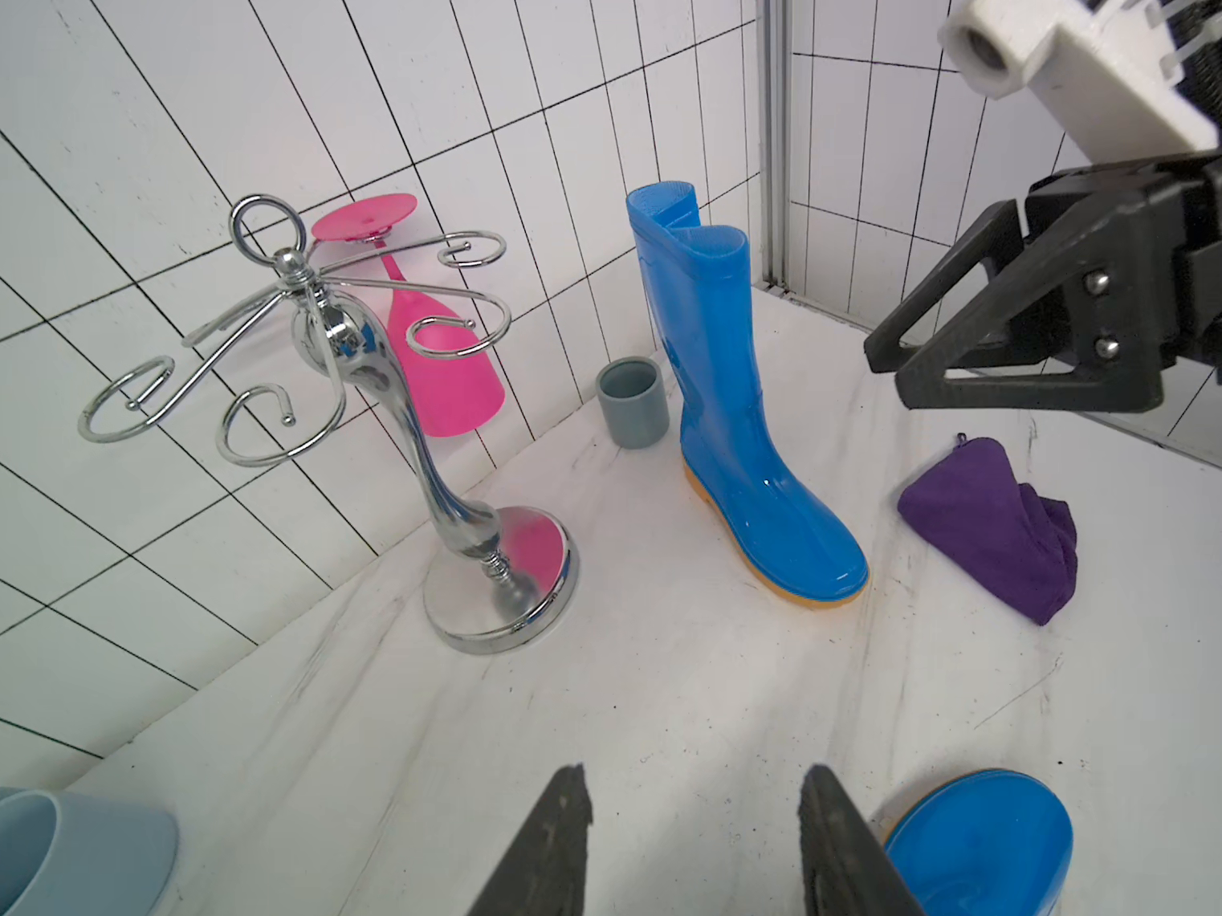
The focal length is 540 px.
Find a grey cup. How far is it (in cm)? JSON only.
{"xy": [630, 386], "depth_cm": 61.2}
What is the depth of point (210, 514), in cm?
45.1
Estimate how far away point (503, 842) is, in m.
0.384
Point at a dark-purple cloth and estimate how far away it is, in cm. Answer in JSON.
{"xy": [1004, 533], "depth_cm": 45.1}
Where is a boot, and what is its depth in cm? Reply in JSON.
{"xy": [796, 543], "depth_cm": 45.7}
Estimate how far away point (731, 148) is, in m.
0.687
